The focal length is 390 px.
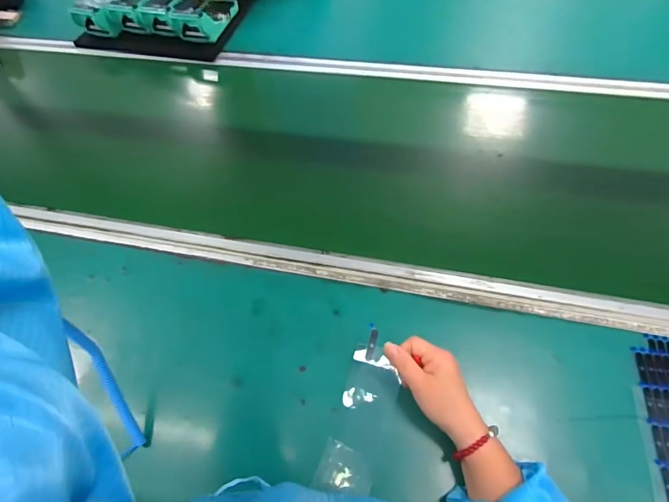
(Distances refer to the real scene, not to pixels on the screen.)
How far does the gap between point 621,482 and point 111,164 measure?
1178 millimetres

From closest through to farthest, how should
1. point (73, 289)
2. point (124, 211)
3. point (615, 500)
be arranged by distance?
point (615, 500) < point (73, 289) < point (124, 211)

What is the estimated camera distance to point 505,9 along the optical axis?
54.83 inches

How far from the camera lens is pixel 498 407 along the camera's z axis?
459 millimetres

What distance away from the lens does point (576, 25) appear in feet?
4.676

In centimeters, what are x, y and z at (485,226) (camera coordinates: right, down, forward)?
(32.4, -5.2, 83.3)

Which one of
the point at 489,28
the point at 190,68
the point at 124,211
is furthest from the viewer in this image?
the point at 489,28

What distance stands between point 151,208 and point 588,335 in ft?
3.527

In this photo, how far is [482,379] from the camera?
0.473 m

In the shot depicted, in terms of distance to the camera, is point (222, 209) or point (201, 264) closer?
point (201, 264)

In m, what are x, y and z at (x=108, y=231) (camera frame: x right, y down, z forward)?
(-0.361, -0.030, 0.624)

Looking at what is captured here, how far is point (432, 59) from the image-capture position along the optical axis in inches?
58.20

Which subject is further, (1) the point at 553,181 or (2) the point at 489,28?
(2) the point at 489,28

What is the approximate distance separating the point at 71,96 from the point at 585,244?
1193 mm

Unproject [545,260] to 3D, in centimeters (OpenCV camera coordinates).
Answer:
(41.8, 1.8, 77.0)

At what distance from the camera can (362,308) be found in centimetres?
51.7

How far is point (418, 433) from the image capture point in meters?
0.428

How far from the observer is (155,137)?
1092mm

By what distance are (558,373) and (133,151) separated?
1.092m

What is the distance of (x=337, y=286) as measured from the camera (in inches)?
21.03

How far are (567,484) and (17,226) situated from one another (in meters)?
0.545

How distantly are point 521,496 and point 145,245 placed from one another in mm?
567

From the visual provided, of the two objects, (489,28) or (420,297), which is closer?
(420,297)
